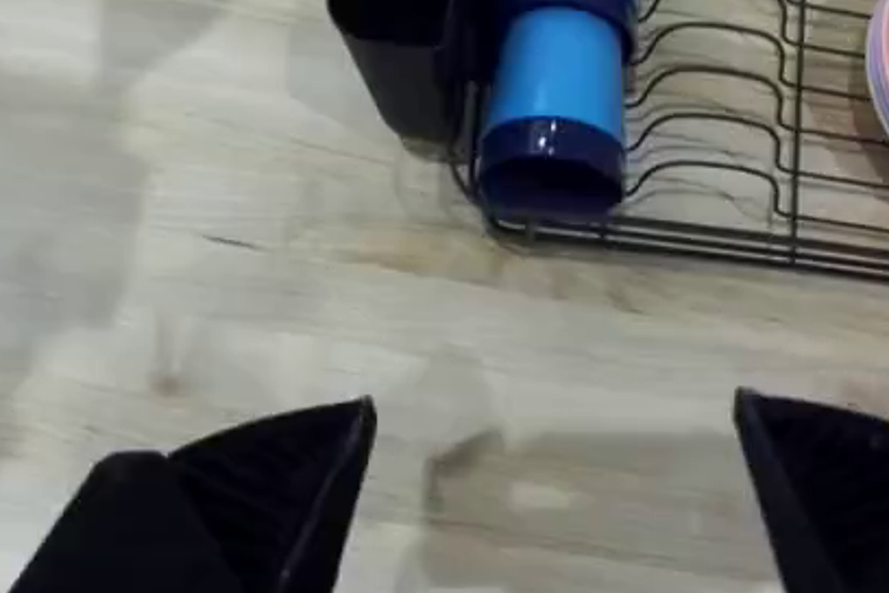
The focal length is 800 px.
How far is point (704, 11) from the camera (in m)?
0.497
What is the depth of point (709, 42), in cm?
49.4
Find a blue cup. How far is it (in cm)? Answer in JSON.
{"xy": [580, 155], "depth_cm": 37.3}
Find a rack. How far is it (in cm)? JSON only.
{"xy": [774, 184], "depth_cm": 47.6}
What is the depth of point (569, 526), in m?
0.433
